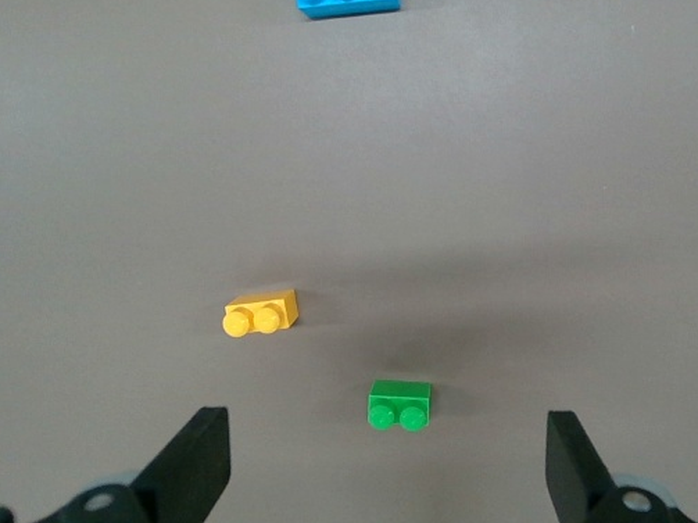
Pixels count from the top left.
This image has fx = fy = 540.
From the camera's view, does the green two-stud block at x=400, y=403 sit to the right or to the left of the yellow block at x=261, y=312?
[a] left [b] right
[b]
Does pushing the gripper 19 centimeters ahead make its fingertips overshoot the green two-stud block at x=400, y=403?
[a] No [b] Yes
[a]
